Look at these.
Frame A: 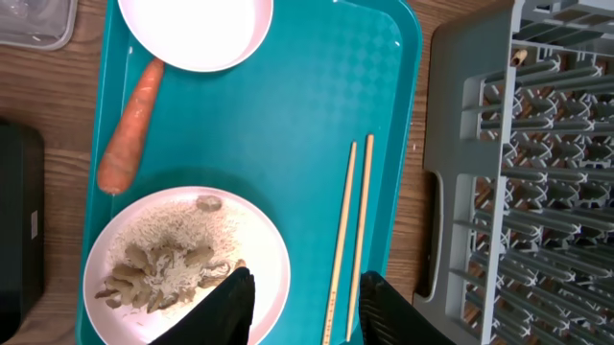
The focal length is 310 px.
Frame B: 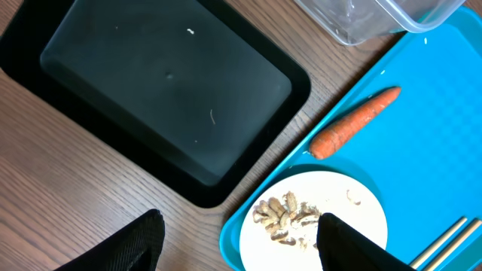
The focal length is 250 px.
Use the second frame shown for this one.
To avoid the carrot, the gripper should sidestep left.
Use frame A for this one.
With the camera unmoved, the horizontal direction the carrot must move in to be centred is right.
